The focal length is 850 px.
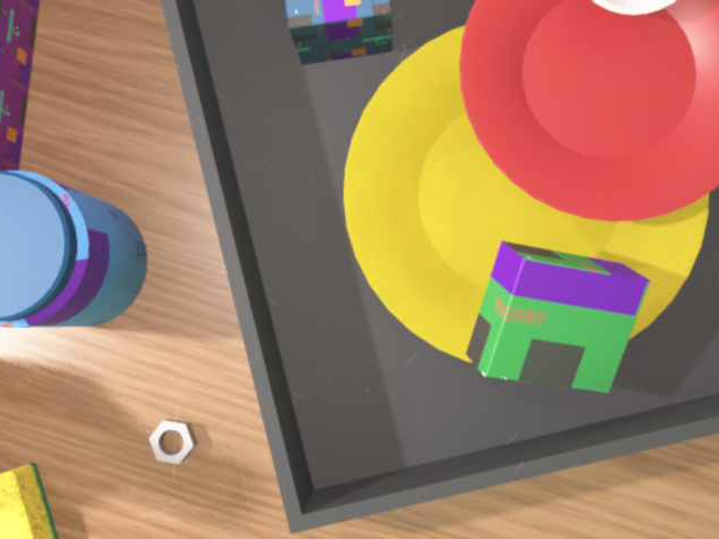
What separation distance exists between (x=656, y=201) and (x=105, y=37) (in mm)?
376

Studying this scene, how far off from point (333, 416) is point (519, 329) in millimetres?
146

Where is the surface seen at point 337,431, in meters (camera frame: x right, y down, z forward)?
(-0.014, 0.105, 0.553)

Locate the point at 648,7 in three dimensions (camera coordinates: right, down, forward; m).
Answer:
(0.166, -0.151, 0.501)

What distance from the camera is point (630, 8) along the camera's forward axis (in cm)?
50.1

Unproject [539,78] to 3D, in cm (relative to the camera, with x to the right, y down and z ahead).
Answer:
(11.0, -11.7, 53.0)

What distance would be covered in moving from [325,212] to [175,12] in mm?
156

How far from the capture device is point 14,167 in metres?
0.57

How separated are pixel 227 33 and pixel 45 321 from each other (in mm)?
235

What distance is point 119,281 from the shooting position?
1.684 feet

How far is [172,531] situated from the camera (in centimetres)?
55.7

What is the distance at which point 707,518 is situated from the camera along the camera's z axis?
54.3cm

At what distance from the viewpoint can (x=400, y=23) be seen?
568 mm

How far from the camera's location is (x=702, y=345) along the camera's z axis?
21.52 inches

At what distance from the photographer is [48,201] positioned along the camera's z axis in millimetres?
435

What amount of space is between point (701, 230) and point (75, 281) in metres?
0.37

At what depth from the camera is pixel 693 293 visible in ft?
1.80

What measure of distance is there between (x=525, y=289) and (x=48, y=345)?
0.32 meters
